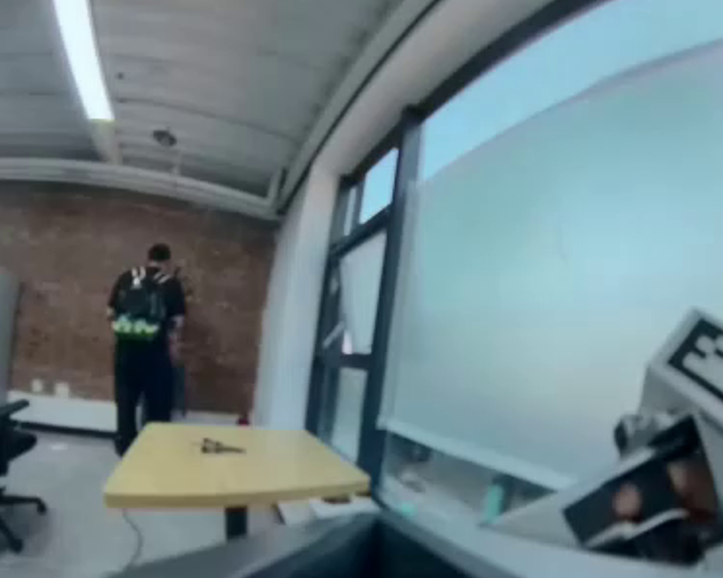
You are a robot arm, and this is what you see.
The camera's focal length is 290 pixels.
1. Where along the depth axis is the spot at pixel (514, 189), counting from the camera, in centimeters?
The depth is 102.7 centimeters.
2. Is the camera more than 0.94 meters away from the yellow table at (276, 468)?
No.
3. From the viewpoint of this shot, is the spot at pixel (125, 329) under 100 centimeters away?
No.
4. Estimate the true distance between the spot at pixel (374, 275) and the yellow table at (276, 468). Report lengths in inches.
Looks like 55.6 inches.
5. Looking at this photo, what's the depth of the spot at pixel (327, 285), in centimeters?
About 233.2 centimeters.
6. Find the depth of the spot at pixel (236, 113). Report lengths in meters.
It's roughly 2.344 meters from the lens.
